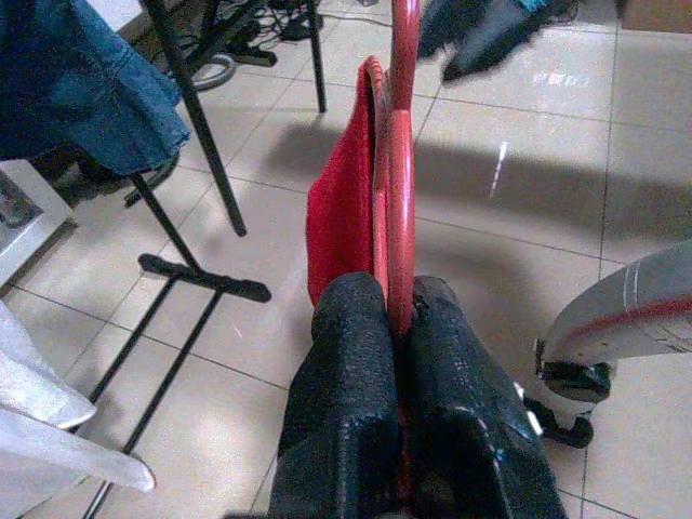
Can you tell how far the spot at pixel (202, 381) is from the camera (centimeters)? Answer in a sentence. The spot at pixel (202, 381) lies at roughly 95.6 centimeters from the camera.
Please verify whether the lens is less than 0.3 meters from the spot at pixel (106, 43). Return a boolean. false
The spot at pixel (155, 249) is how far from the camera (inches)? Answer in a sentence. The estimated depth of the spot at pixel (155, 249) from the camera is 46.5 inches.
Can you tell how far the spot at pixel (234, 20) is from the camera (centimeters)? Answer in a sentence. In this image, the depth of the spot at pixel (234, 20) is roughly 89.4 centimeters.
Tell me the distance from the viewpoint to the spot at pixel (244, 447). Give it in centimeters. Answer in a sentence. The spot at pixel (244, 447) has a depth from the camera of 87.4 centimeters.
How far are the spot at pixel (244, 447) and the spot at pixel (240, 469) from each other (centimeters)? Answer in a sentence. Between the spot at pixel (244, 447) and the spot at pixel (240, 469), the distance is 4.2 centimeters.
